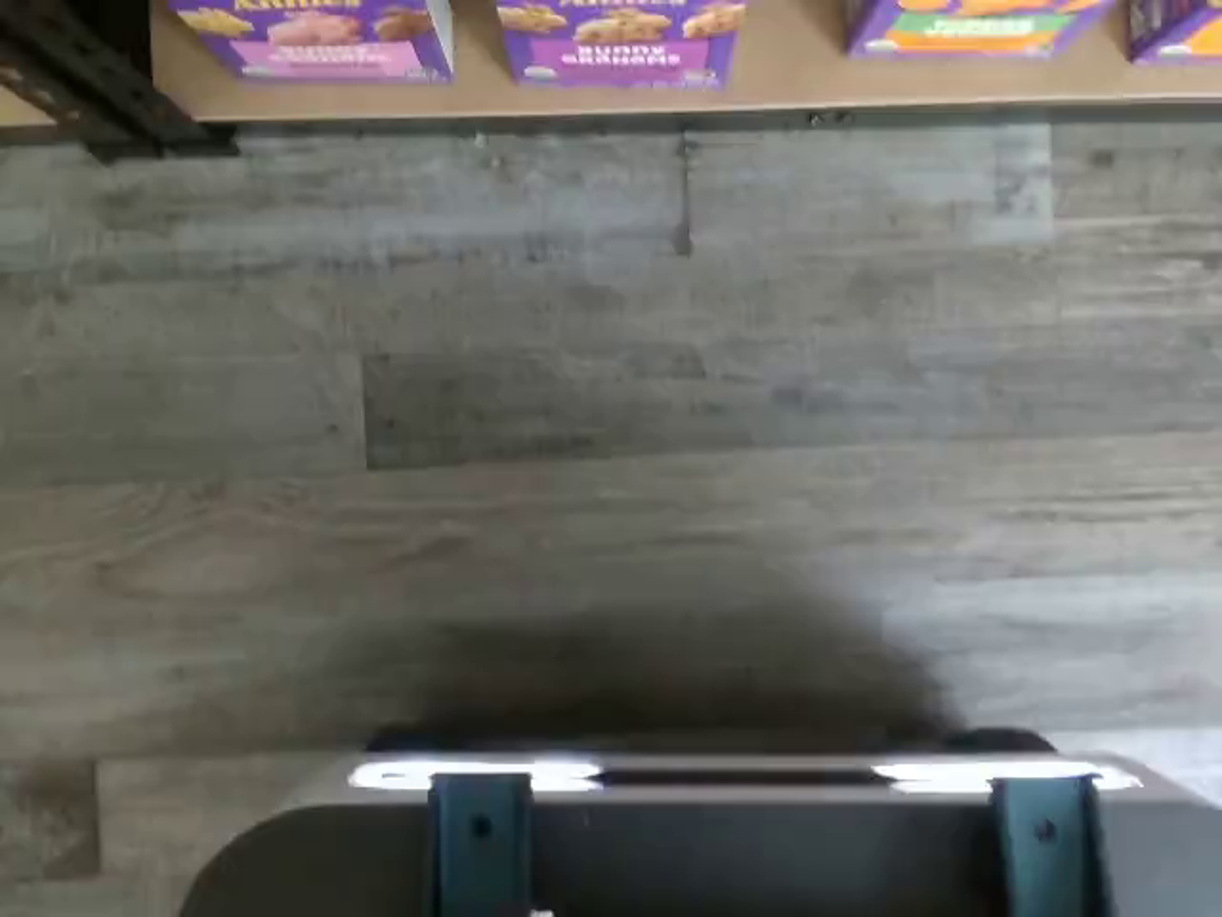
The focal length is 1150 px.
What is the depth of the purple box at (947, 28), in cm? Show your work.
Physical size ~ 14.3 cm
Edges: (850, 28), (1087, 28)
Size in the image = 1087 - 850 = 237 px
Depth = focal length * physical size / size in the image = 1150 * 14.3 / 237 = 69.4 cm
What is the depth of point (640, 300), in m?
0.832
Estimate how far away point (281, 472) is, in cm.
83.0
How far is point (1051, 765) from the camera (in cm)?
53.4
